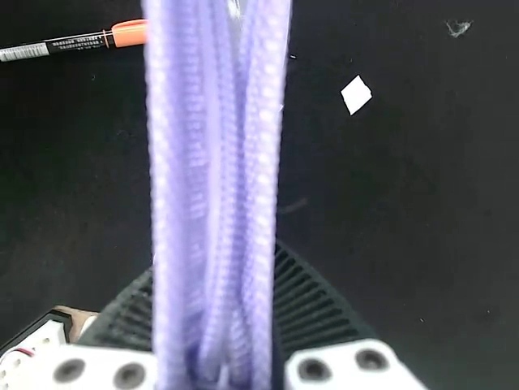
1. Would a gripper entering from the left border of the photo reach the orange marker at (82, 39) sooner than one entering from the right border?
yes
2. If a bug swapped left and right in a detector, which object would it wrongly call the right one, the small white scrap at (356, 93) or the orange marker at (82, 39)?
the orange marker
